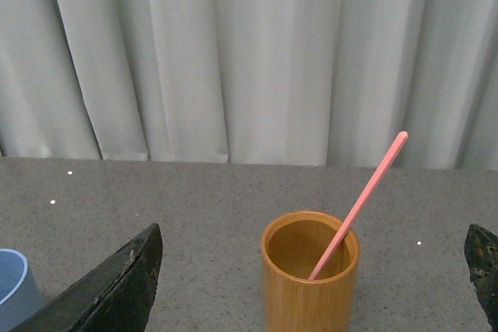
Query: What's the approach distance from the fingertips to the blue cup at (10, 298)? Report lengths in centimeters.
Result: 11.4
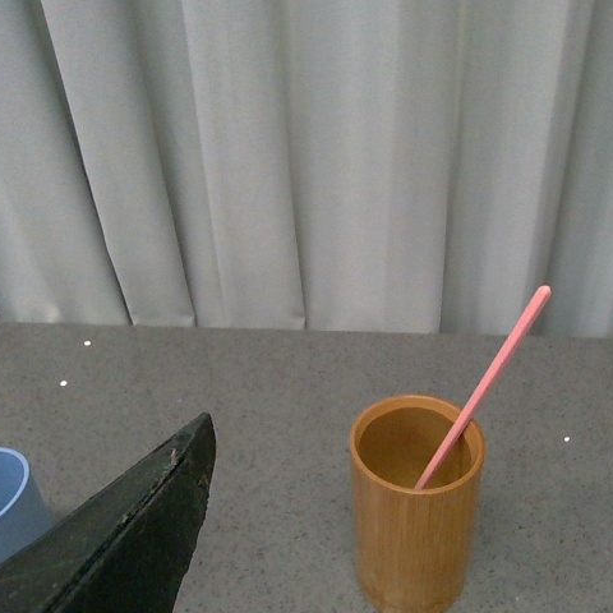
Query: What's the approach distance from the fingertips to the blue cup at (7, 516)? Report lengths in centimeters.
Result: 11.5
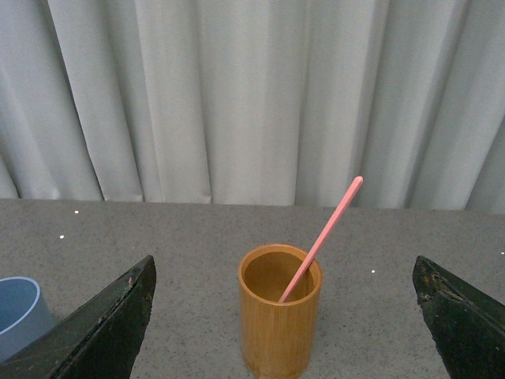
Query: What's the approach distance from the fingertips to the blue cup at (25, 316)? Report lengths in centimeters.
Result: 11.5
